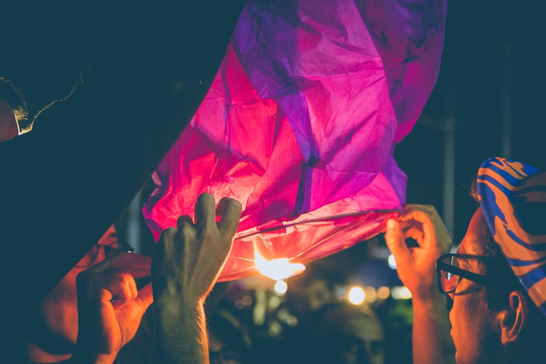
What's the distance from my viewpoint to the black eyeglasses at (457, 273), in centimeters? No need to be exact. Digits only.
72
